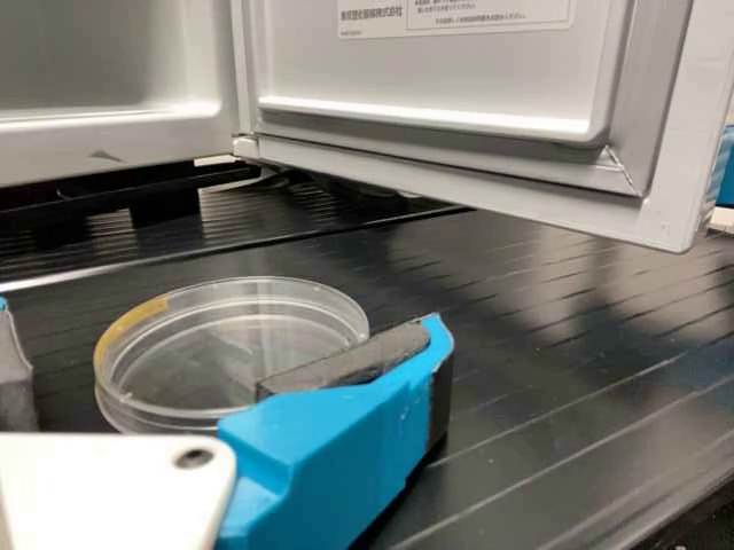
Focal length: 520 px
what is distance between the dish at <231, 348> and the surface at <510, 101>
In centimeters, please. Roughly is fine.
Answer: around 17 cm
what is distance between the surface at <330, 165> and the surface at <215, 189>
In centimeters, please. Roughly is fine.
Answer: around 17 cm
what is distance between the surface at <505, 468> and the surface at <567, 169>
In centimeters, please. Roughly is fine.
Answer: around 14 cm
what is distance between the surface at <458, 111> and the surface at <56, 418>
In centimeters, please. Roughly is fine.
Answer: around 22 cm
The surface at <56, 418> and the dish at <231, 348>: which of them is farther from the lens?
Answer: the dish at <231, 348>
